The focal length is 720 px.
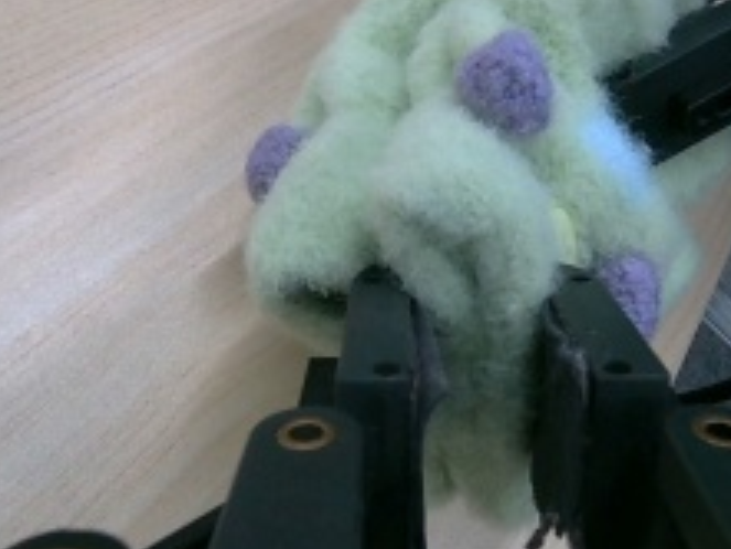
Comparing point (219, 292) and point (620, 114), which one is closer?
point (620, 114)

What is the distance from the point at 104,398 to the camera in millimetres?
123

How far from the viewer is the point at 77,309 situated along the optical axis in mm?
128

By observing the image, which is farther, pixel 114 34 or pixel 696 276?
pixel 696 276

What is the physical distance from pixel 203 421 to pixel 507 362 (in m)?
0.061

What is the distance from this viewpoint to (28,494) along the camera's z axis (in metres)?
0.112

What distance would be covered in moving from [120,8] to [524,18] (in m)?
0.102

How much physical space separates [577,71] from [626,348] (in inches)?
1.66

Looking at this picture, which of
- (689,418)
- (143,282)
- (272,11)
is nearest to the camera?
(689,418)

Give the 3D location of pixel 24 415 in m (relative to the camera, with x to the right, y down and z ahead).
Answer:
(-0.054, 0.022, 0.117)

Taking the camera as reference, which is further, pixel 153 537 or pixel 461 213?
pixel 153 537

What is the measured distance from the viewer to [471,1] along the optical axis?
10.1 centimetres

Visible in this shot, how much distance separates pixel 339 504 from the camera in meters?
0.059

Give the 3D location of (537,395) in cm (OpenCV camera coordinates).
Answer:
(2.2, 1.6, 9.1)

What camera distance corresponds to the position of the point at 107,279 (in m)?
0.133

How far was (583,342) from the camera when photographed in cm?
7.7

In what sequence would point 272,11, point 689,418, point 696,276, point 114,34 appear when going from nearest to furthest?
point 689,418 < point 114,34 < point 272,11 < point 696,276

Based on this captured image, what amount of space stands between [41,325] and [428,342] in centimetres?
7.0

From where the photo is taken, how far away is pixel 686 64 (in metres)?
0.114

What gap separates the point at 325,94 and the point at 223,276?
4.8cm

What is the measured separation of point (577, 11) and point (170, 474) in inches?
3.80

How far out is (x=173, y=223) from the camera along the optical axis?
0.471ft

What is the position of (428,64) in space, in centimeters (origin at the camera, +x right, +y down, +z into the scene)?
(0.9, -3.0, 10.1)
